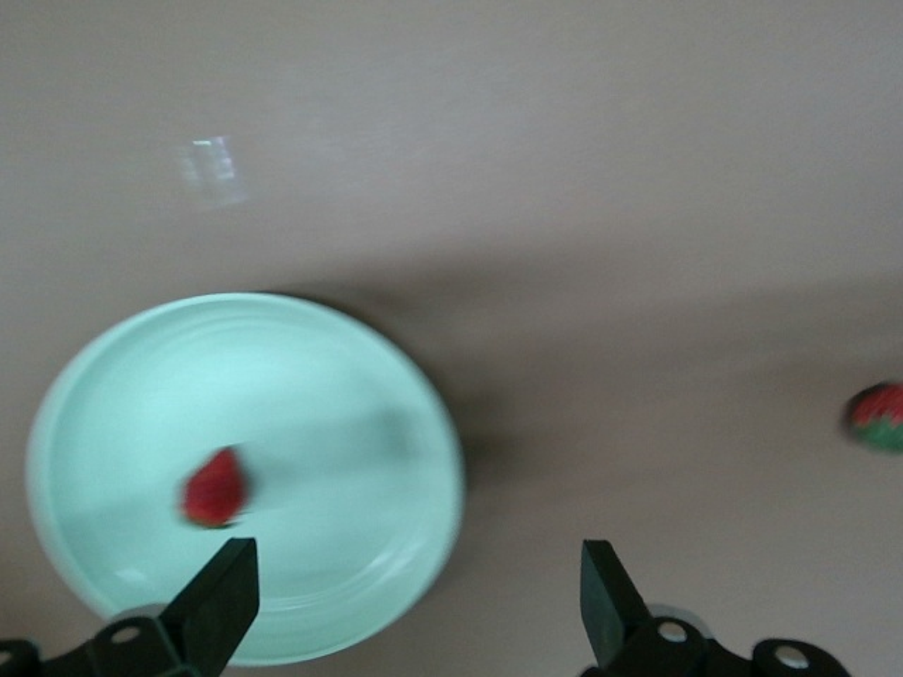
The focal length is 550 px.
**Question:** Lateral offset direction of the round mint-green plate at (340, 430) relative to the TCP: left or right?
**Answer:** left

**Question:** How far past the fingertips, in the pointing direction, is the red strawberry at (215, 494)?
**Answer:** 9.5 cm

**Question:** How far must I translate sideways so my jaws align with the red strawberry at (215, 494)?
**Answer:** left: 10.5 cm

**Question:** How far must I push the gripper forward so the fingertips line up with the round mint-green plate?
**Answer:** 11.8 cm

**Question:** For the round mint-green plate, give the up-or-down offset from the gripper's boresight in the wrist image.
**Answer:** up: 0.8 cm

